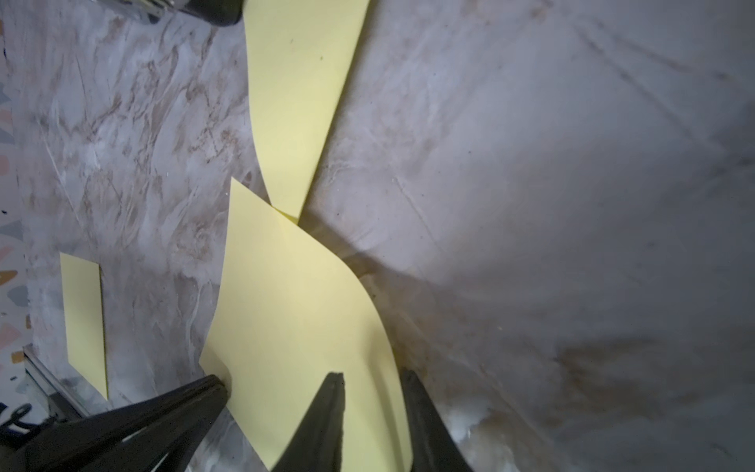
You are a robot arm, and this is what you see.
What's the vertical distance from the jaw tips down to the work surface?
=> ~2 cm
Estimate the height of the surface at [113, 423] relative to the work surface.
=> ~5 cm
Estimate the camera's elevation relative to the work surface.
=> ~10 cm
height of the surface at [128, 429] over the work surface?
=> ~5 cm
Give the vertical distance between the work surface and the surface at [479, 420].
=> ~0 cm
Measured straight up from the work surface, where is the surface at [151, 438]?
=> ~4 cm
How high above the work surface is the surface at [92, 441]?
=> ~6 cm
